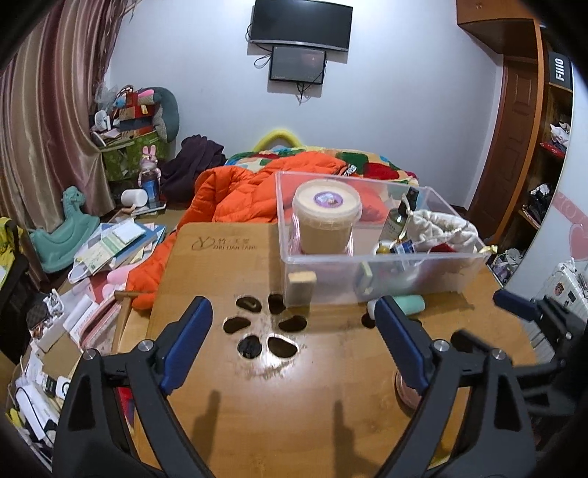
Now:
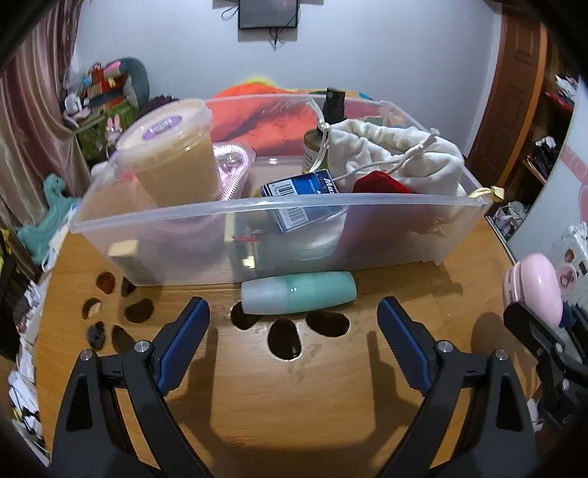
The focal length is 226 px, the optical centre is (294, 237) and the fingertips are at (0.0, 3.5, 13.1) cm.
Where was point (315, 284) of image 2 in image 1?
[407, 301]
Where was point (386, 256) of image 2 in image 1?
[434, 287]
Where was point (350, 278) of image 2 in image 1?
[422, 299]
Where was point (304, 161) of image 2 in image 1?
[387, 229]
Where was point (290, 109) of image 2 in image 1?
[370, 189]
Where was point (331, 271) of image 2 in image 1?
[411, 295]
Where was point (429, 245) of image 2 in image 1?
[455, 281]
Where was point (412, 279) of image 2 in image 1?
[447, 300]
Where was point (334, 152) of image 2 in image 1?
[413, 228]
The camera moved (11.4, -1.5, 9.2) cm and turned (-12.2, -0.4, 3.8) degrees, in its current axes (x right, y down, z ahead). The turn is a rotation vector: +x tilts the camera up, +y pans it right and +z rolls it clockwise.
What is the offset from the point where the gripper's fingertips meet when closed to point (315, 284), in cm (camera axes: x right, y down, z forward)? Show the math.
In image 1: (407, 301)
Lens distortion: too large to triangulate
Depth ≈ 13.4 cm
Right of the camera = (x - centre x) · depth / focal length = (315 - 294) · 13.4 / 226 = 1.2 cm
Down from the camera = (y - centre y) · depth / focal length = (284 - 237) · 13.4 / 226 = 2.8 cm
From the fingertips = (right, down, depth) - fingertips = (1.2, 2.8, 13.4) - (0.0, 3.5, 13.1) = (1.2, -0.7, 0.3) cm
If I closed now, would that point be between the fingertips? yes
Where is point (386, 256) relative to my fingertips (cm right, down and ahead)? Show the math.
In image 1: (434, 287)
Lens distortion: too large to triangulate
Depth ≈ 14.6 cm
Right of the camera ≈ 6.3 cm
Down from the camera ≈ 1.3 cm
From the fingertips = (right, down, depth) - fingertips = (6.3, 1.3, 14.6) - (0.0, 3.5, 13.1) = (6.3, -2.2, 1.5) cm
If I closed now, would that point be between the fingertips? no
